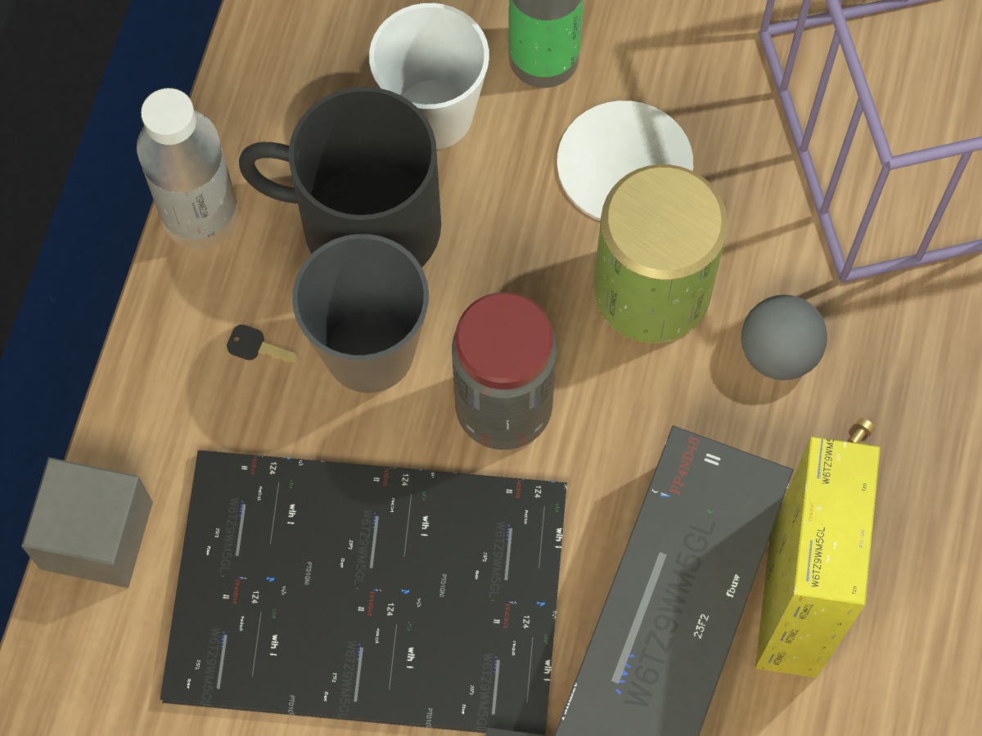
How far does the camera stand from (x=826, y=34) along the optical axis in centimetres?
137.9

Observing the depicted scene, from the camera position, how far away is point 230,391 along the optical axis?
1293 millimetres

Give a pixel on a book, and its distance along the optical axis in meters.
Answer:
(367, 594), 1.236 meters

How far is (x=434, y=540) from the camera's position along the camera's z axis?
4.094ft

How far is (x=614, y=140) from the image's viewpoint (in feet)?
4.422

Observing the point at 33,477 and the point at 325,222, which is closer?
the point at 325,222

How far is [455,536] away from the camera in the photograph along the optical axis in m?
1.249

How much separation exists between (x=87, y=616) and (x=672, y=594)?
0.351 meters

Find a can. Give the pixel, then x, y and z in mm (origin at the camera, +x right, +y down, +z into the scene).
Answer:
(659,253), at (97, -67, 1204)

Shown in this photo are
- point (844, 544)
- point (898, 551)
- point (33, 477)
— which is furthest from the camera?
point (33, 477)

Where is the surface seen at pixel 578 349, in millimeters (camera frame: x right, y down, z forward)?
(55, -12, 1301)

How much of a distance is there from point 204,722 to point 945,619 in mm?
443

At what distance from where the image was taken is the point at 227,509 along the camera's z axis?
1255 millimetres

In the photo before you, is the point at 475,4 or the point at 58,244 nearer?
the point at 475,4

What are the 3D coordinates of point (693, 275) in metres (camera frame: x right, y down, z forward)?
(0.117, -0.054, 1.206)

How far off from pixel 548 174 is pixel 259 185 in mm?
187

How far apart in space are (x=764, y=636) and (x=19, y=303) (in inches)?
40.79

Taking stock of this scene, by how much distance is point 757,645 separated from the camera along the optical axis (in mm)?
1234

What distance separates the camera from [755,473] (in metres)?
1.197
